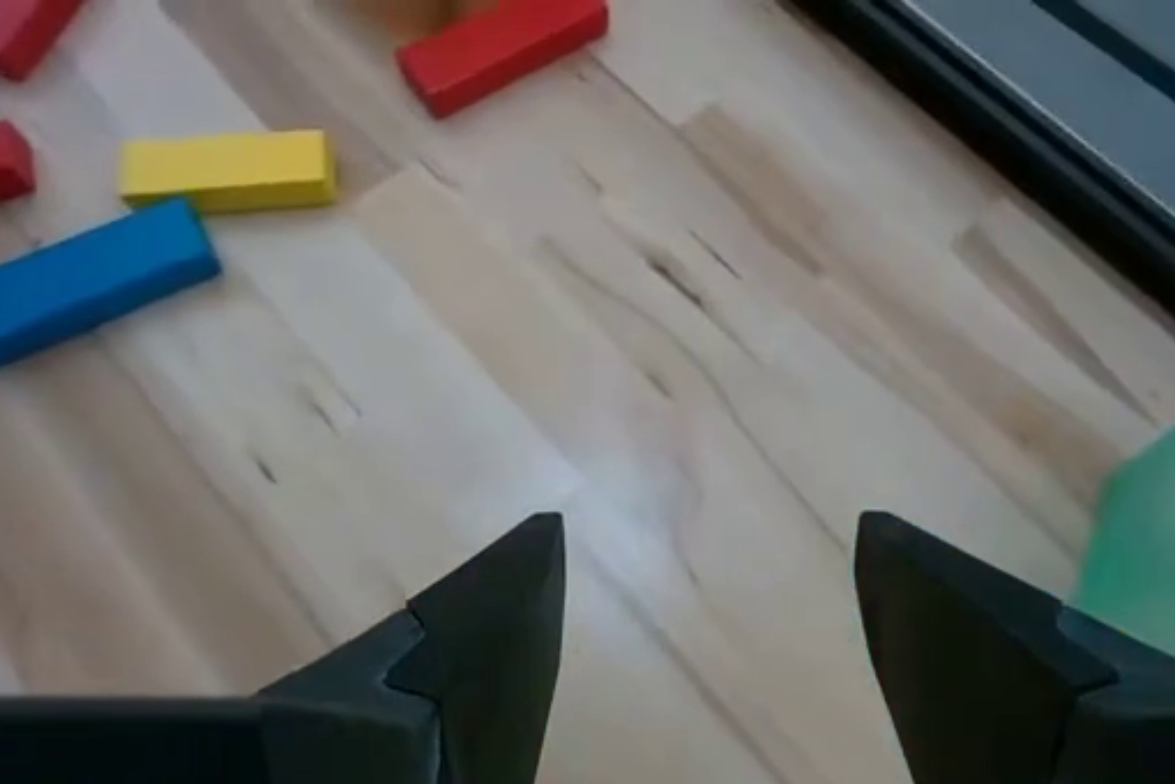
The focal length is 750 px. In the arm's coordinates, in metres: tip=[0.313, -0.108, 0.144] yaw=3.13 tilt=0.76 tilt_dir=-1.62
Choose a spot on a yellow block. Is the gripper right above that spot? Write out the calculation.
Yellow block: pixel (245, 171)
Going straight down, the gripper lands at: (650, 652)
Error right in the picture ≈ -0.155 m
Error up in the picture ≈ 0.171 m
Picture right, in the arm's axes = (cos(yaw), sin(yaw)) = (cos(3.13), sin(3.13)) = (-1.000, 0.012)
Picture up, in the arm's axes = (-sin(yaw), cos(yaw)) = (-0.012, -1.000)
Move = error right * picture right + error up * picture up = -0.155 * (-1.000, 0.012) + 0.171 * (-0.012, -1.000) = (0.153, -0.173) m
Goal = tip + move = (0.313, -0.108) + (0.153, -0.173) = (0.466, -0.281) m
Distance to move = sqrt(0.153^2 + (-0.173)^2) = 0.231 m
Lined up (within 0.02 m)? 0.231 >= 0.02, so no
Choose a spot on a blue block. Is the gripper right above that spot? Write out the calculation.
Blue block: pixel (35, 300)
Going straight down, the gripper lands at: (650, 652)
Error right in the picture ≈ -0.216 m
Error up in the picture ≈ 0.113 m
Picture right, in the arm's axes = (cos(yaw), sin(yaw)) = (cos(3.13), sin(3.13)) = (-1.000, 0.012)
Picture up, in the arm's axes = (-sin(yaw), cos(yaw)) = (-0.012, -1.000)
Move = error right * picture right + error up * picture up = -0.216 * (-1.000, 0.012) + 0.113 * (-0.012, -1.000) = (0.215, -0.116) m
Goal = tip + move = (0.313, -0.108) + (0.215, -0.116) = (0.528, -0.224) m
Distance to move = sqrt(0.215^2 + (-0.116)^2) = 0.244 m
Lined up (within 0.02 m)? 0.244 >= 0.02, so no
